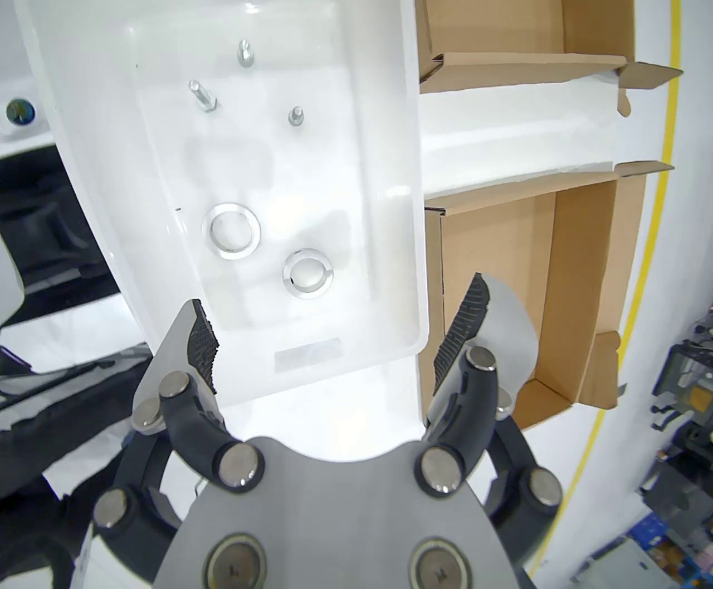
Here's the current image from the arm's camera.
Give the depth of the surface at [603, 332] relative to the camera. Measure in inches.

19.3 in.

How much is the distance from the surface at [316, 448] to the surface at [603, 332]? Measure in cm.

58.4 cm.

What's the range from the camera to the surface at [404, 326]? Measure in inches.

10.0 in.

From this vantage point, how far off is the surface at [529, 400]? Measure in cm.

38.9 cm.

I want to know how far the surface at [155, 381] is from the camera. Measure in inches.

3.3 in.

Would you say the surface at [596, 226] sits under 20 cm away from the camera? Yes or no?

No.

